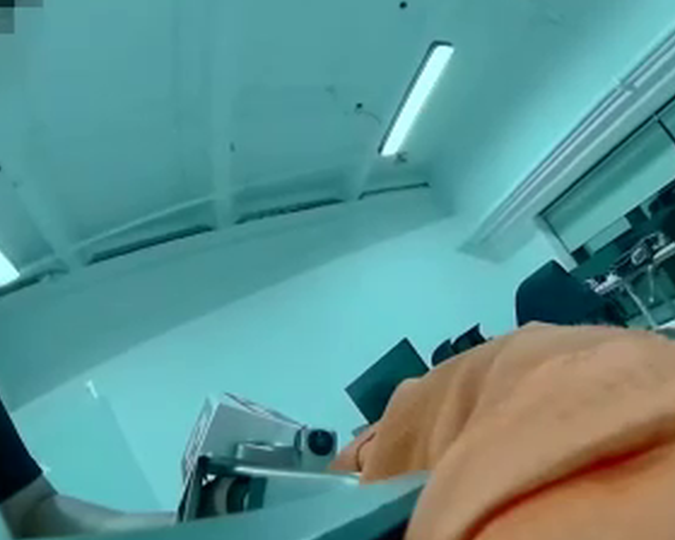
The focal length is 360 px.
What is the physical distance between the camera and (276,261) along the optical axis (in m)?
3.711

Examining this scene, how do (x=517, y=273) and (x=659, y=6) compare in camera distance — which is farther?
(x=517, y=273)

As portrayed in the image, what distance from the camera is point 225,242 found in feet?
12.345

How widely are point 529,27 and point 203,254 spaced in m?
3.687

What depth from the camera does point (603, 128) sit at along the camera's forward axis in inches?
97.54

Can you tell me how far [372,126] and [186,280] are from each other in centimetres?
225.1

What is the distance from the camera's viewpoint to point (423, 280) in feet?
12.457

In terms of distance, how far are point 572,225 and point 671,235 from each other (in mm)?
1673

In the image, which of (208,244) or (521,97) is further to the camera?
(208,244)

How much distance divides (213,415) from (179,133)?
10.292ft

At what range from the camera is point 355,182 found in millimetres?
4060

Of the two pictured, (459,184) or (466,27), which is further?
(459,184)

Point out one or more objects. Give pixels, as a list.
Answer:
- orange backpack [647,468]

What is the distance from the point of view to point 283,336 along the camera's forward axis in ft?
10.895

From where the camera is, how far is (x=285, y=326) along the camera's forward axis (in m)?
3.370

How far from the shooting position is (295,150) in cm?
355.7

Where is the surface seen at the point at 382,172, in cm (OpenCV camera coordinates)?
(48.3, -114.5, 425.0)

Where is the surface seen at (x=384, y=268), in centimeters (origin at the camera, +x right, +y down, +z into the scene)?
(47.7, -1.3, 381.5)
